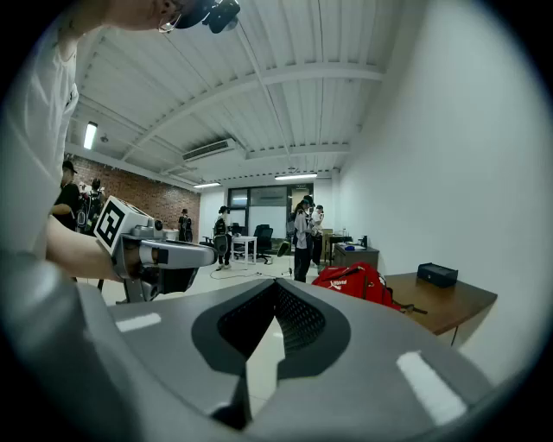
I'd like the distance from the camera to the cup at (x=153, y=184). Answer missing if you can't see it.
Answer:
missing
Let me check the distance from the spot at (x=291, y=139) to the spot at (x=184, y=110).
Answer:
6.6 feet
distance from the spot at (x=301, y=174) to the bag at (x=356, y=282)? Answer missing if you can't see it.
Answer:
10.6 feet
